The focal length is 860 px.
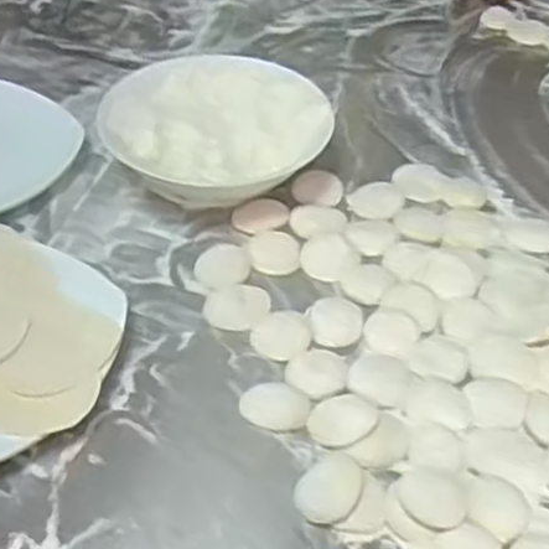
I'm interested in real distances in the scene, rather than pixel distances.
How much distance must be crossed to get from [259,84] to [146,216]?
15.2cm

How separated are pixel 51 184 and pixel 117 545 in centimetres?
32.3

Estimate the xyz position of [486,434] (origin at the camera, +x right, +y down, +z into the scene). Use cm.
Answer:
(12.4, 9.4, 50.8)

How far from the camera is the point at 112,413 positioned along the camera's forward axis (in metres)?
0.50

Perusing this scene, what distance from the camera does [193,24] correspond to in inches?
34.97

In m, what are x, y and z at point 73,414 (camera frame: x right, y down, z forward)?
(-0.116, 0.081, 0.485)

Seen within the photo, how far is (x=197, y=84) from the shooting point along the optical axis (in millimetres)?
701

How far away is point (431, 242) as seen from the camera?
638mm

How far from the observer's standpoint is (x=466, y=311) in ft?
1.88

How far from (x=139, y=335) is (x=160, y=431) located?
7.9 centimetres

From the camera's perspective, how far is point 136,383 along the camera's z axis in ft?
1.72

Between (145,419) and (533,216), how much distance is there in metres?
0.35

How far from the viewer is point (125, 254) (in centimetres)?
61.1

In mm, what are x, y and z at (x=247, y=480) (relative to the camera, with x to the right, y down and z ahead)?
(-15, 115, 476)

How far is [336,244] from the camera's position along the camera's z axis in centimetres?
62.3

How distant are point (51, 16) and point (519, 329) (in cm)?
59.4

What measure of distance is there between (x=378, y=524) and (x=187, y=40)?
565 millimetres

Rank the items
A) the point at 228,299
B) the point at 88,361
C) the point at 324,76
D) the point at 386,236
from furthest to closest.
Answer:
the point at 324,76 → the point at 386,236 → the point at 228,299 → the point at 88,361

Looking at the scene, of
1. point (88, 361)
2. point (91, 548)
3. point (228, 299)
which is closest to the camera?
point (91, 548)

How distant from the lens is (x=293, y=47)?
849 mm

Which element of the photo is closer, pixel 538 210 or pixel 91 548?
pixel 91 548

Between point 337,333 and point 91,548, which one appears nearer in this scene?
point 91,548

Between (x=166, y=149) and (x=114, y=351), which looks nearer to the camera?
(x=114, y=351)
